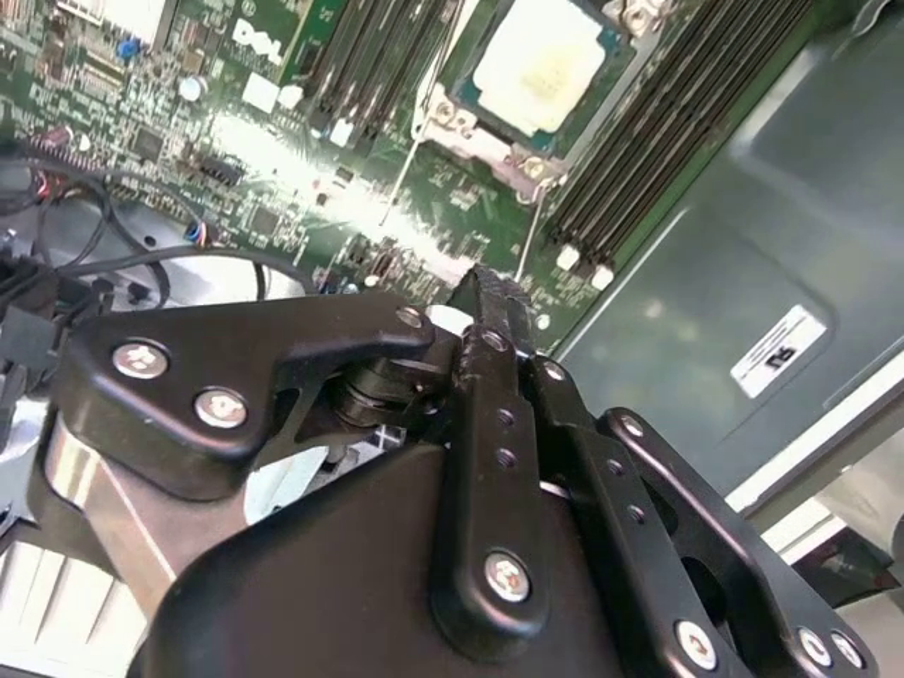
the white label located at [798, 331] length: 3.0 cm
